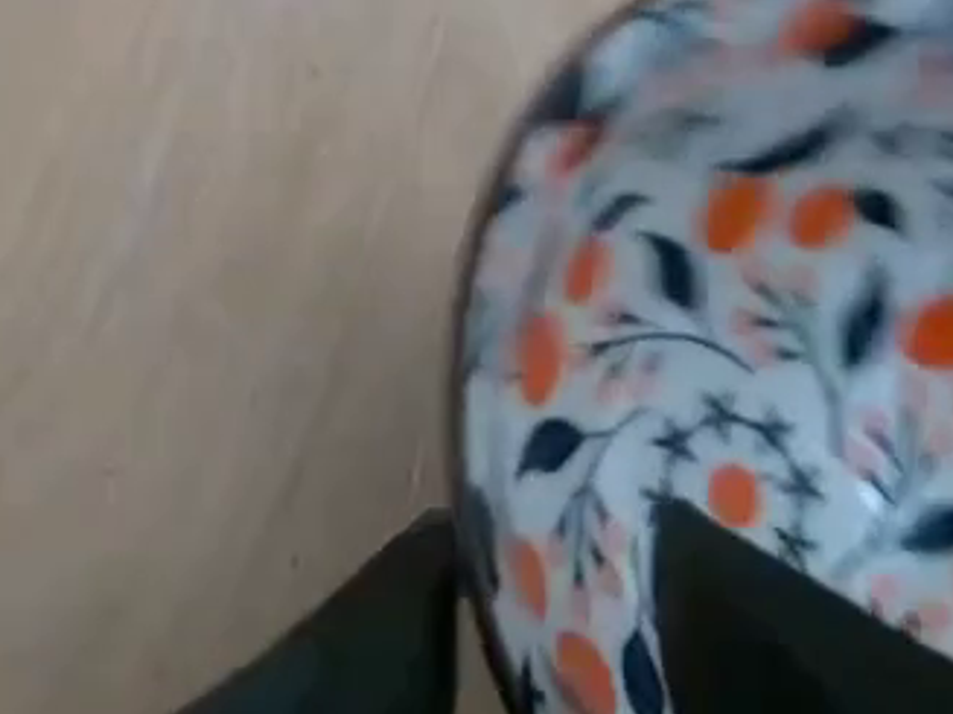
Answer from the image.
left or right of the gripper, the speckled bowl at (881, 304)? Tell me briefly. It's right for the speckled bowl.
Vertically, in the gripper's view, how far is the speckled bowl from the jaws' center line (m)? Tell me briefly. Target offset 0.020 m up.
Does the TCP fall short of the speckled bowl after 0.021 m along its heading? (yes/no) Yes
